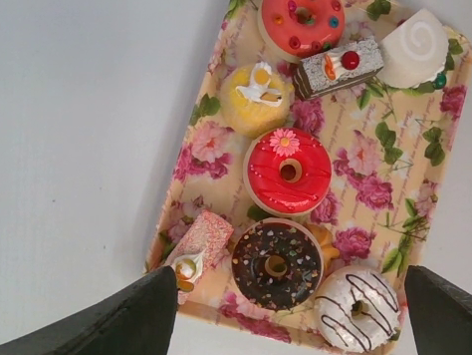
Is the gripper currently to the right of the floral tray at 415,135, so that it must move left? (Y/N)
N.
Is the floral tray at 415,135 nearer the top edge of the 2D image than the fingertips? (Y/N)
Y.
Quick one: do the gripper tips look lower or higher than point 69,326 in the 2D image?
Higher.
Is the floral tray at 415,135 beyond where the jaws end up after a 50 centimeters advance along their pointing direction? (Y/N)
N.
